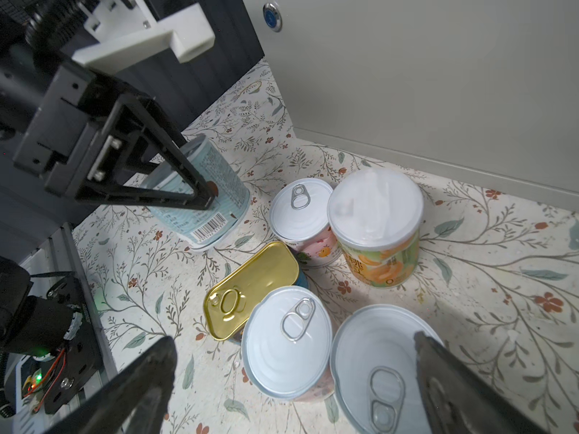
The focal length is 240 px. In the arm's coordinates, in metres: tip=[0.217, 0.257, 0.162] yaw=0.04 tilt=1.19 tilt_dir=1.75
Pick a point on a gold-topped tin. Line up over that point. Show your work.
Gold-topped tin: pixel (270, 270)
Spot straight below the gripper: (340, 383)
Error right in the picture ≈ -0.061 m
Error up in the picture ≈ 0.093 m
Picture right, in the arm's axes = (cos(yaw), sin(yaw)) = (cos(0.04), sin(0.04)) = (0.999, 0.040)
Picture up, in the arm's axes = (-sin(yaw), cos(yaw)) = (-0.040, 0.999)
Move = error right × picture right + error up × picture up = -0.061 × (0.999, 0.040) + 0.093 × (-0.040, 0.999) = (-0.065, 0.090) m
Target = tip + move = (0.217, 0.257) + (-0.065, 0.090) = (0.152, 0.347) m
Distance to move = √((-0.065)² + 0.090²) = 0.111 m
Lined up before moving (within 0.02 m)? 0.111 ≥ 0.02, so no
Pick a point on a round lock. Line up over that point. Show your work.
Round lock: pixel (272, 15)
Spot straight below the gripper: (340, 383)
Error right in the picture ≈ -0.015 m
Error up in the picture ≈ 0.311 m
Picture right, in the arm's axes = (cos(yaw), sin(yaw)) = (cos(0.04), sin(0.04)) = (0.999, 0.040)
Picture up, in the arm's axes = (-sin(yaw), cos(yaw)) = (-0.040, 0.999)
Move = error right × picture right + error up × picture up = -0.015 × (0.999, 0.040) + 0.311 × (-0.040, 0.999) = (-0.027, 0.310) m
Target = tip + move = (0.217, 0.257) + (-0.027, 0.310) = (0.190, 0.567) m
Distance to move = √((-0.027)² + 0.310²) = 0.311 m
Lined up before moving (within 0.02 m)? 0.311 ≥ 0.02, so no
